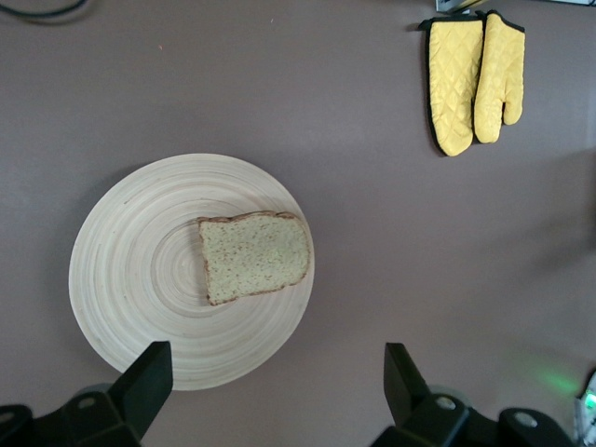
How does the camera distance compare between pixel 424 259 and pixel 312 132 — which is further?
pixel 424 259

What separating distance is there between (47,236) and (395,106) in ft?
1.74

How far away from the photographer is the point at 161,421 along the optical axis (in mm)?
492

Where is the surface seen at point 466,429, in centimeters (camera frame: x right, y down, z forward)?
(4.5, 5.5, 9.7)

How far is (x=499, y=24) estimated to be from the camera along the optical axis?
25.19 inches

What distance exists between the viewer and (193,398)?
50.8 centimetres

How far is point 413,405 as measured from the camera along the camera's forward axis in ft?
0.37

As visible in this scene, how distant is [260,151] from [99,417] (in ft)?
1.44

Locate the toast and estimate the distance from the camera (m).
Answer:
[254,256], 0.486 m

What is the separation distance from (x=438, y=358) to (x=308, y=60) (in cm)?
60.3

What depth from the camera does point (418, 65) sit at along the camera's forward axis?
2.003 ft

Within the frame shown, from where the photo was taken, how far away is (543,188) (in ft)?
2.65

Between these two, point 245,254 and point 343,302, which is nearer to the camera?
point 245,254

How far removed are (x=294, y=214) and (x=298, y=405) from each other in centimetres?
31.8

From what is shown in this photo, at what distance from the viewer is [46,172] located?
399 millimetres

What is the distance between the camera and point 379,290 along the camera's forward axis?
631 millimetres

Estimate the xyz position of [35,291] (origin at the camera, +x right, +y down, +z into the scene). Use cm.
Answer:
(-30.4, 7.4, 41.0)

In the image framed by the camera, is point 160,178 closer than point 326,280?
Yes
